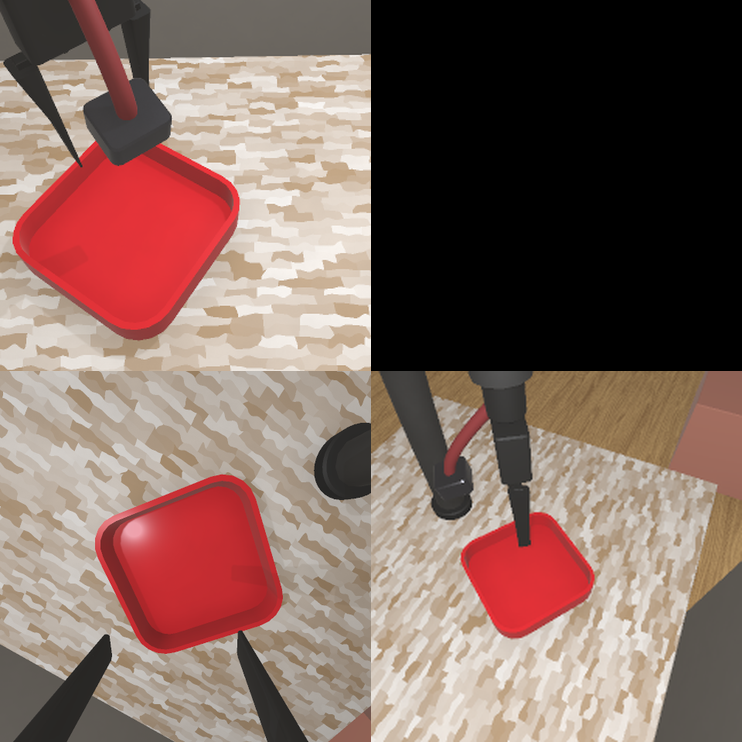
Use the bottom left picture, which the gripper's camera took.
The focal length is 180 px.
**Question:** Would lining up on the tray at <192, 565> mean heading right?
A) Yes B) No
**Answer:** A

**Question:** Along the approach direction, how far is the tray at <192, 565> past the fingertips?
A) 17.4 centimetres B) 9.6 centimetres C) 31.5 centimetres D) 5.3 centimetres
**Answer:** A

